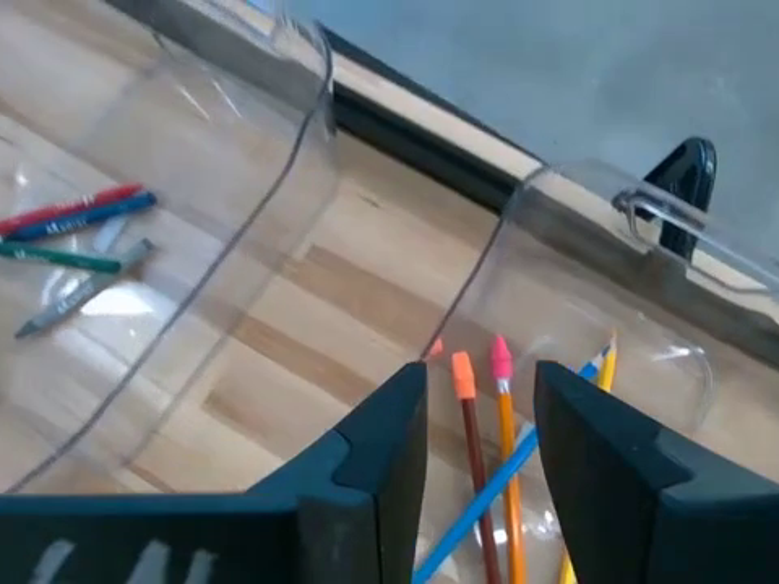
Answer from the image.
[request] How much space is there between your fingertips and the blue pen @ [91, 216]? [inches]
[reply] My estimate: 11.9 in.
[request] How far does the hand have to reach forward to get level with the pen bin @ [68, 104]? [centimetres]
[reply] 25.3 cm or so.
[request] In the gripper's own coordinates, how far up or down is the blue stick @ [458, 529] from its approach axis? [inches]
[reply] Move 6.4 in down.
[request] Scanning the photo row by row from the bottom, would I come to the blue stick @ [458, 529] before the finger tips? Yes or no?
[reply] Yes.
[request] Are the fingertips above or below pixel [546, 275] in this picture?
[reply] The fingertips appear below pixel [546, 275] in the picture.
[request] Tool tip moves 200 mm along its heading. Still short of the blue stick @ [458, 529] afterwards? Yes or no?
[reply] no
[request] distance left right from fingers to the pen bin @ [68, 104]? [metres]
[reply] That's 0.244 m to the left.
